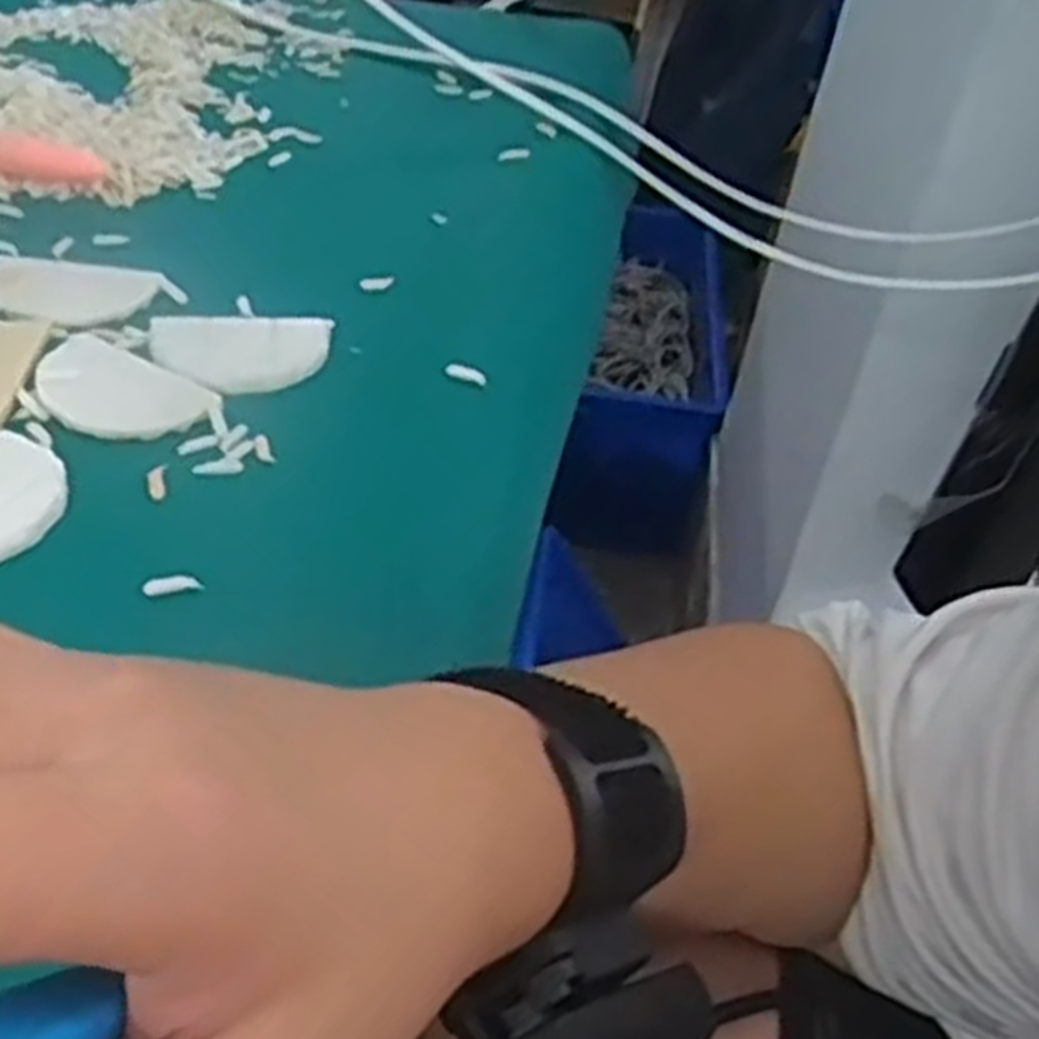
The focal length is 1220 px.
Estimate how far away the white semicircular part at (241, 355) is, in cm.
46.4
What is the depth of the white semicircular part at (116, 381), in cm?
44.0
